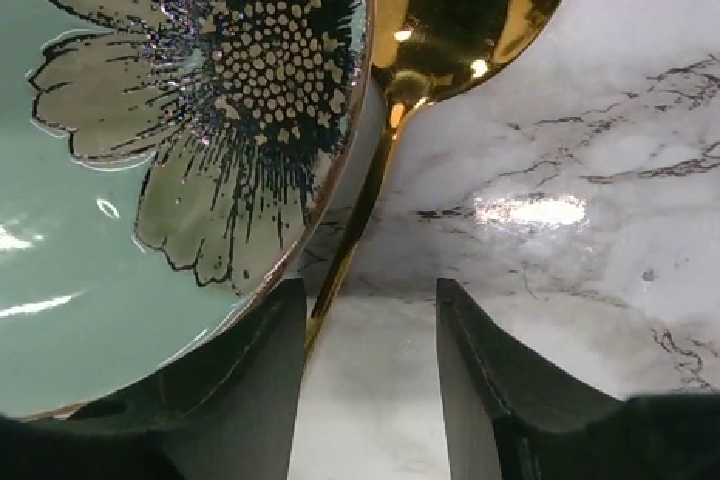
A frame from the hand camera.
Looking down the gripper's axis, the fingertips are behind the mint-green plate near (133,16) by 1.0 inches.
The lateral shift required before the jaws line up with the mint-green plate is 1.8 inches to the left.
